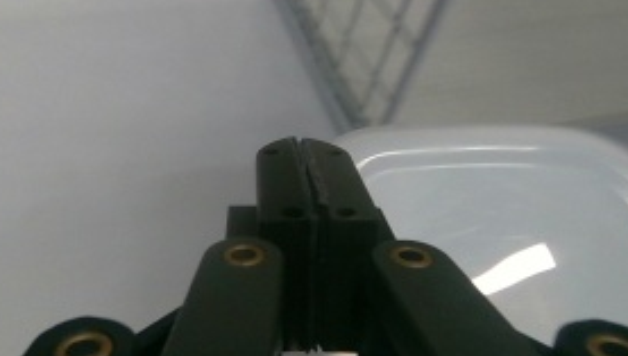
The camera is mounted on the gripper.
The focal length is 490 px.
Which one is closer up, the surface at (511, 207) or the surface at (372, 30)?
Answer: The surface at (511, 207).
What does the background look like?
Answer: The background is made up of plain, pale whitish-gray surfaces.
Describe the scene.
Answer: A black gripper with brass-colored rings at its joints points away from the camera, with its two fingers close together. To the right is a whitish, shiny object with rounded corners and a bright reflection on it. Behind them, part of a gray wire grid is visible, blurred against pale surfaces.
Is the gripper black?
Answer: Yes, the gripper is black.
Which is nearer to the camera, would you say: the surface at (284, 230) or the point at (533, 250)?
Answer: The surface at (284, 230).
I'm trying to figure out if the surface at (382, 189) or the surface at (255, 250) is closer to the camera. Which?
Answer: The surface at (255, 250).
